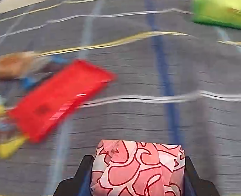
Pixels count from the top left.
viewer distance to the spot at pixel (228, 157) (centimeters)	16.3
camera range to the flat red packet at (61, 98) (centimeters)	22.9
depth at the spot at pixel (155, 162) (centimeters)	10.3
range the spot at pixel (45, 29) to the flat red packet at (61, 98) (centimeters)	23.3
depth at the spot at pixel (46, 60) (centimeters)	28.6
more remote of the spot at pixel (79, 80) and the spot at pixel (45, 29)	spot at pixel (45, 29)
